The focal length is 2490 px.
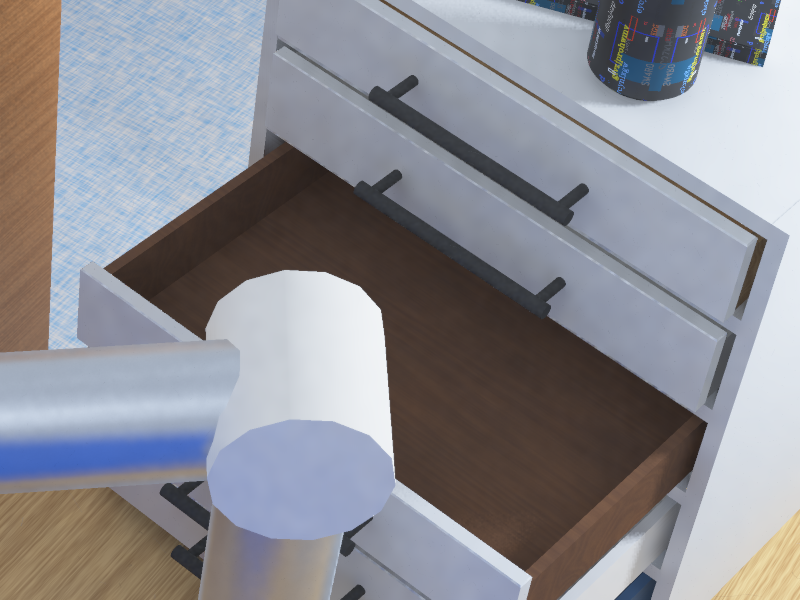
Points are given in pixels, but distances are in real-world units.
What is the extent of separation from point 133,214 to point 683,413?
1345 millimetres

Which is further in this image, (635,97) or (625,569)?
(625,569)

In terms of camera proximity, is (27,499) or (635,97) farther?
(27,499)

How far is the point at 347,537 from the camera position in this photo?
1588 millimetres

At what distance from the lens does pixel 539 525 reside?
1.66 meters

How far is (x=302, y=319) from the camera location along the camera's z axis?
1.36m

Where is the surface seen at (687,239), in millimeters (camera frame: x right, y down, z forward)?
(180, -38, 1560)

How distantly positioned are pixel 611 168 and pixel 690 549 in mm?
319

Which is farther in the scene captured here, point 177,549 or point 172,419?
point 177,549

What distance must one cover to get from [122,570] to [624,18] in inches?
22.93

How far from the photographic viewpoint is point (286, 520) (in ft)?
4.49

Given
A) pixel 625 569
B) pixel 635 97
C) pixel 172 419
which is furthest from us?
pixel 625 569

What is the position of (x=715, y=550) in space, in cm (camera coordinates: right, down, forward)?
(22.9, 18.2, 180.6)

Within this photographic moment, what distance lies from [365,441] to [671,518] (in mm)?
476

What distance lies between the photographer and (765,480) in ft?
5.94

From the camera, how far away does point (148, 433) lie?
1.34 m

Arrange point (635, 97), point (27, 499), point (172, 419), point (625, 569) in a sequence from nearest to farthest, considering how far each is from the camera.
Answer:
point (172, 419) < point (635, 97) < point (625, 569) < point (27, 499)

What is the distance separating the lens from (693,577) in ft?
5.90

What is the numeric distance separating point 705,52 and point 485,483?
1.062 feet

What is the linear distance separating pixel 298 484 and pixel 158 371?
3.83 inches

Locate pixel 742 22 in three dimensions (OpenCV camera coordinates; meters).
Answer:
(0.225, -0.182, 1.638)

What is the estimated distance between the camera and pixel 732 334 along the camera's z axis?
1616 mm

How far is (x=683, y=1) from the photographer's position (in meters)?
1.52
